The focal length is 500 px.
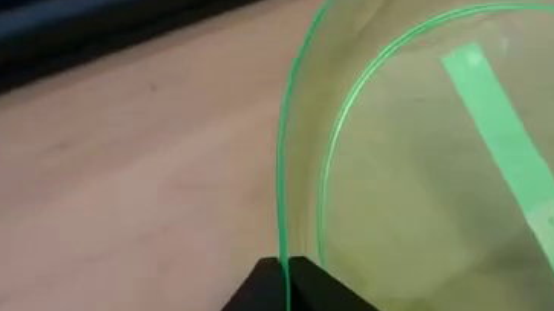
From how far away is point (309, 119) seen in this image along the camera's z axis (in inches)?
5.49

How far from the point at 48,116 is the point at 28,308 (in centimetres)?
4.9

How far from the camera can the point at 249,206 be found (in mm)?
126

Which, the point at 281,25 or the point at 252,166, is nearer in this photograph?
the point at 252,166

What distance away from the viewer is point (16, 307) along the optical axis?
0.340 feet

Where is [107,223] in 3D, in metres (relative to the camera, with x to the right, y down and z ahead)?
(-0.041, 0.017, 0.116)

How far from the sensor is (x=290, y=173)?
13.2 cm

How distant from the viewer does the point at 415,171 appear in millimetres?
140

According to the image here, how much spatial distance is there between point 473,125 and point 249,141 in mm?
67

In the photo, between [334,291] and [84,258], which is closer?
[334,291]

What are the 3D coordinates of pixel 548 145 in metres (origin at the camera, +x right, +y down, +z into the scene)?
(0.079, -0.003, 0.152)

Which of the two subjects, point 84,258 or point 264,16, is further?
point 264,16

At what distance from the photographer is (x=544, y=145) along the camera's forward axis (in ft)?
0.50

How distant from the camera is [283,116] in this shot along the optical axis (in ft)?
0.45

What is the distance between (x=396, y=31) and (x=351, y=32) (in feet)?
0.05

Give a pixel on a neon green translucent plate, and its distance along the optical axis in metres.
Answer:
(505,186), 0.143 metres

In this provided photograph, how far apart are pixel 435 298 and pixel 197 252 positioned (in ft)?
0.20

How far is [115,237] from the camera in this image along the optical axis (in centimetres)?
11.5
